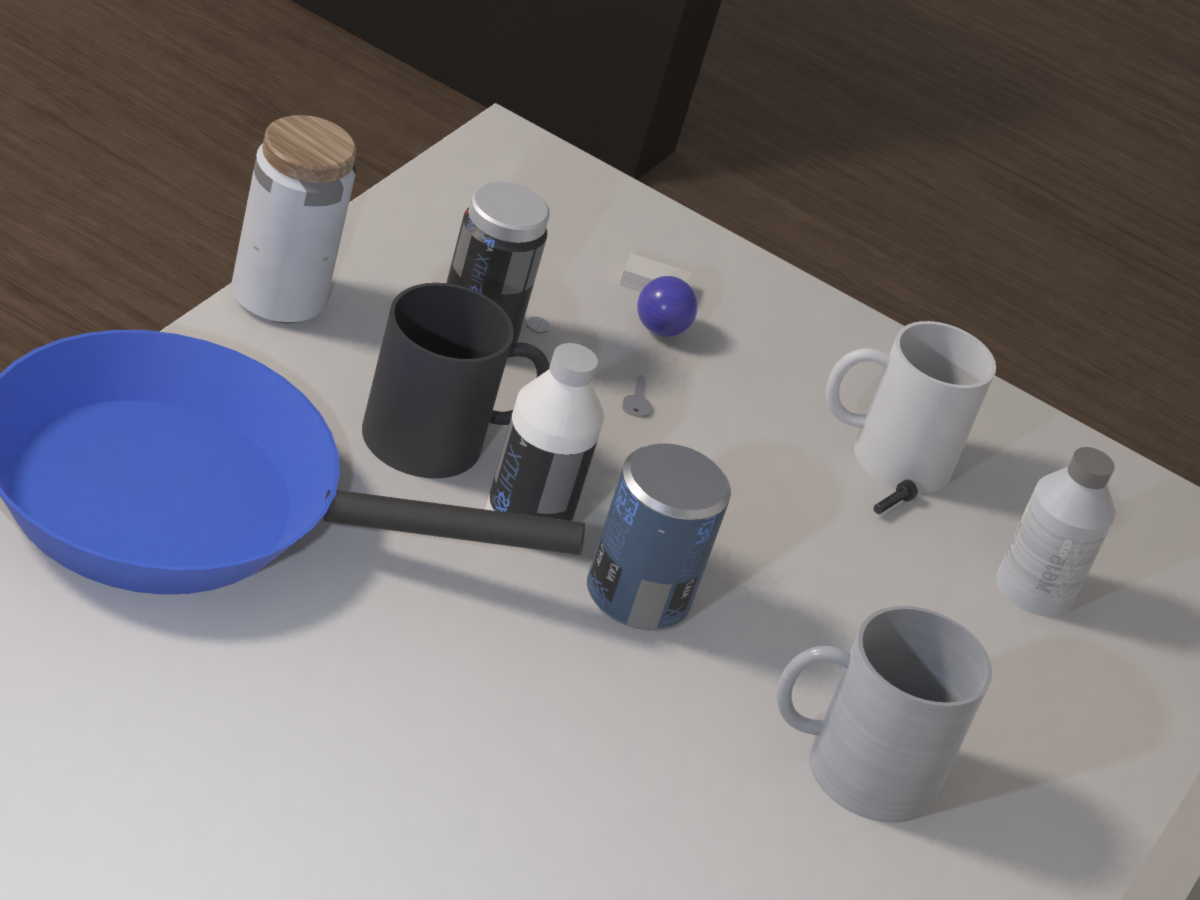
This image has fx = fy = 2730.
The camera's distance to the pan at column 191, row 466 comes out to 6 feet.
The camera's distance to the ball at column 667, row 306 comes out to 7 feet.
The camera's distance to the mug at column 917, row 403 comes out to 7 feet.
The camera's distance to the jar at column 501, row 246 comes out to 6 feet.
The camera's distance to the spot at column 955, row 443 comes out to 7 feet.
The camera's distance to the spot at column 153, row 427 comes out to 6 feet.
